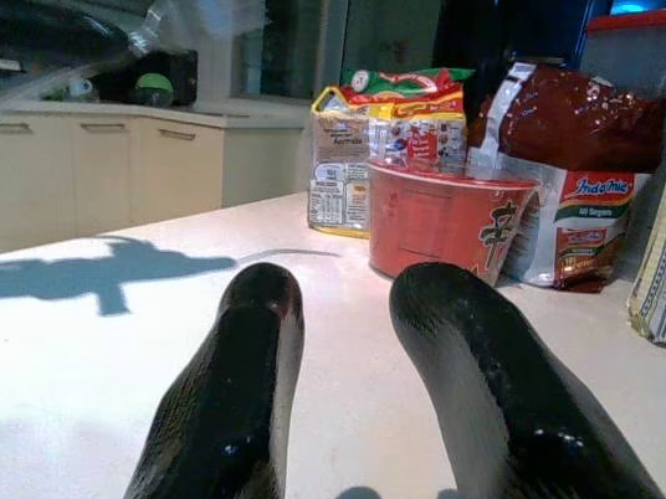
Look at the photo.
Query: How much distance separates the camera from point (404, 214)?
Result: 358 mm
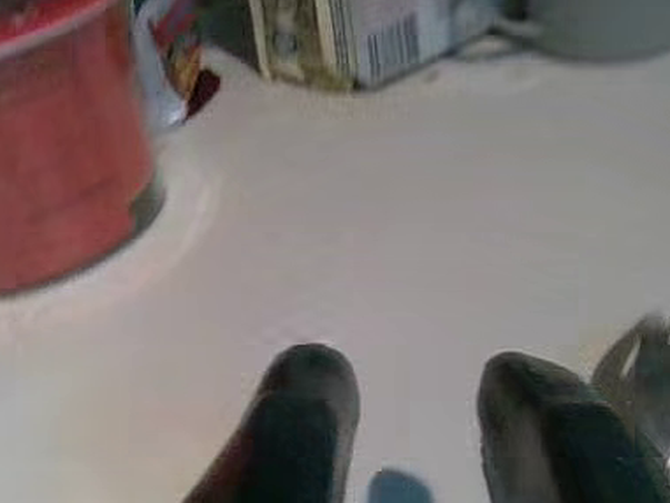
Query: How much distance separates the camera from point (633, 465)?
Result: 67 mm
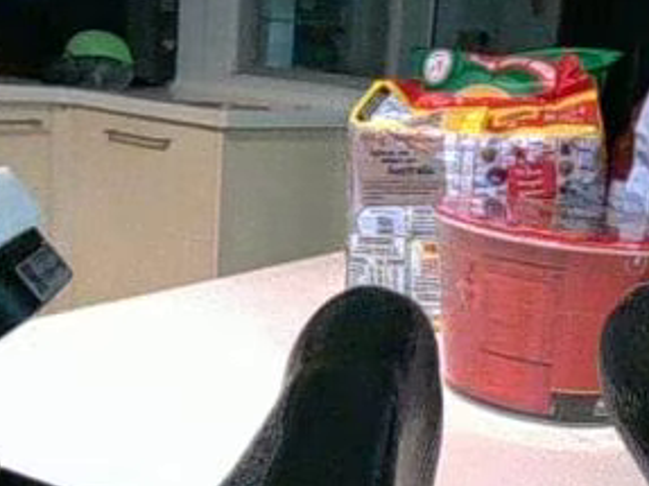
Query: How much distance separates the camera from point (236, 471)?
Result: 72 mm
